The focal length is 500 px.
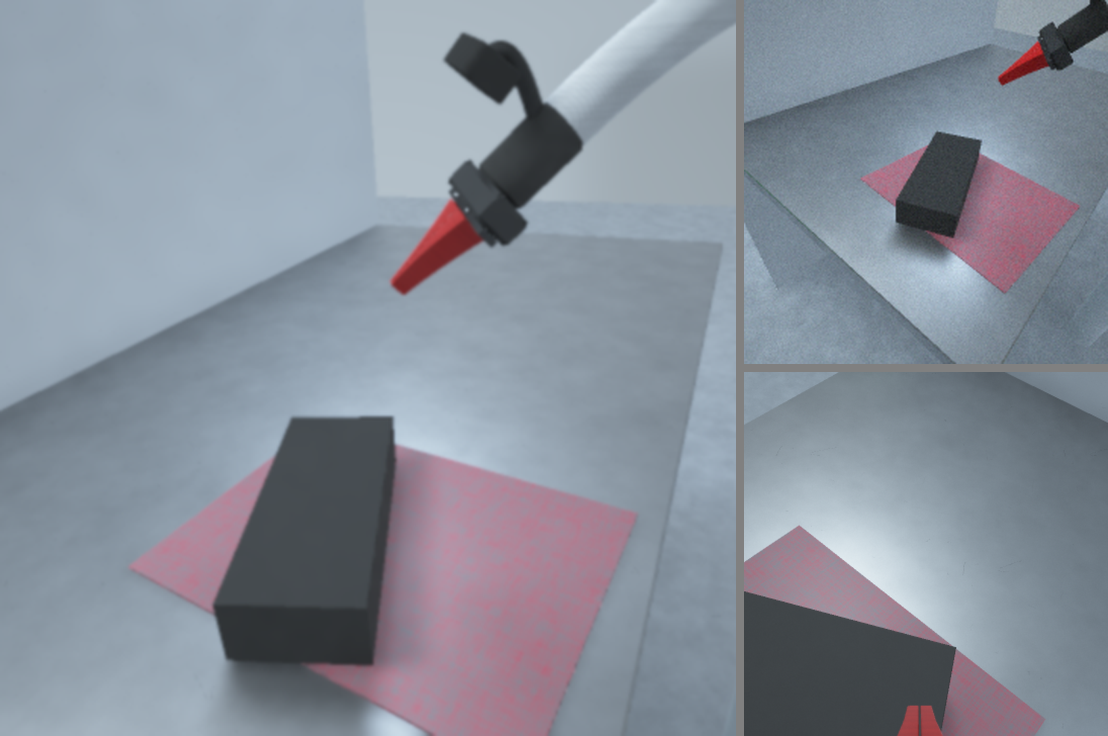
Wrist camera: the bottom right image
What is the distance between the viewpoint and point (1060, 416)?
2.055 feet

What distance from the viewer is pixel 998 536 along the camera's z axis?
0.478 metres

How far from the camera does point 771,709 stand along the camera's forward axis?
28.4cm

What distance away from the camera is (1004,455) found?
1.831 ft

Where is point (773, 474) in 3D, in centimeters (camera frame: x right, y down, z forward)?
(-14.8, -7.7, 48.1)

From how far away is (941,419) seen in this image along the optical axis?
1.912 feet

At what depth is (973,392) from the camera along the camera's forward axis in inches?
24.74

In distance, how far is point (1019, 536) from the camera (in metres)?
0.482

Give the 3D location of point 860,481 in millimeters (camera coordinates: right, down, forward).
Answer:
(-66, -72, 494)

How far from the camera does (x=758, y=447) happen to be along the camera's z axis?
0.502 meters

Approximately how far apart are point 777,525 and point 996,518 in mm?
208

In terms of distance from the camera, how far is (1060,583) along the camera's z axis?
453 millimetres

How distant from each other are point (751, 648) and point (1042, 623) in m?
0.236

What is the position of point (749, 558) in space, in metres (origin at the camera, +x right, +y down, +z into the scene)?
(-0.147, 0.004, 0.411)
